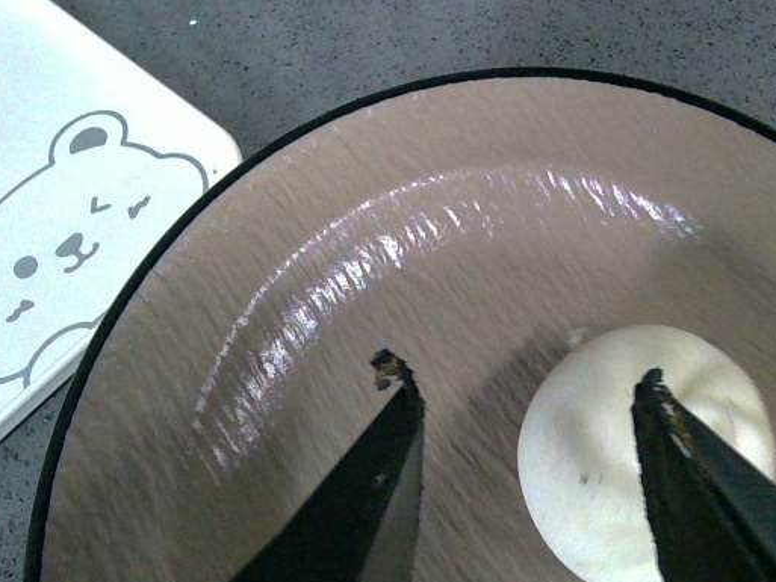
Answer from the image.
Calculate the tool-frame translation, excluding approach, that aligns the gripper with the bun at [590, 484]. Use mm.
17mm right, 32mm down.
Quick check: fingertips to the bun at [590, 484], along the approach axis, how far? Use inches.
Approximately 0.4in.
